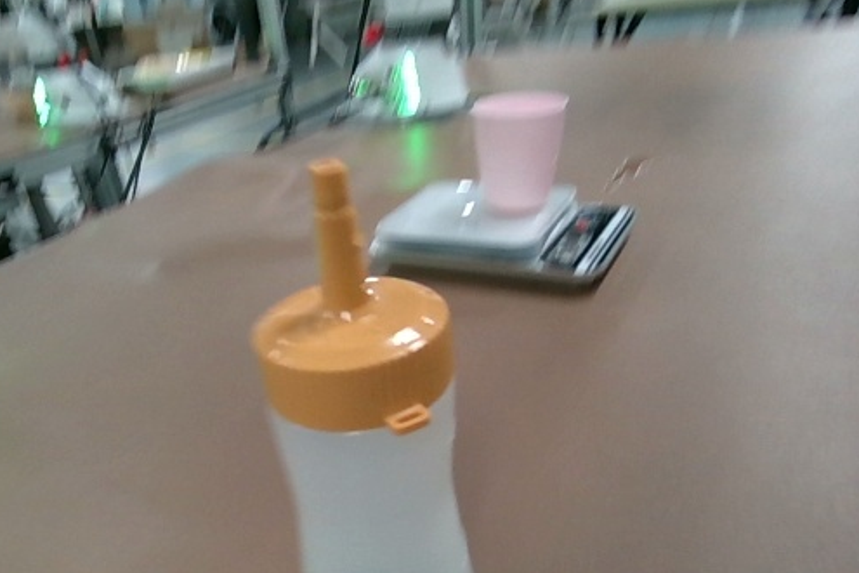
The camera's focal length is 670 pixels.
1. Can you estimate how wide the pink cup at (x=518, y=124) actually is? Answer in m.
Around 0.064 m, I'd say.
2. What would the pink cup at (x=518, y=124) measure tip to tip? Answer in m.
I'd say 0.106 m.
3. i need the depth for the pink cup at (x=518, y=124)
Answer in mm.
519 mm from the camera.
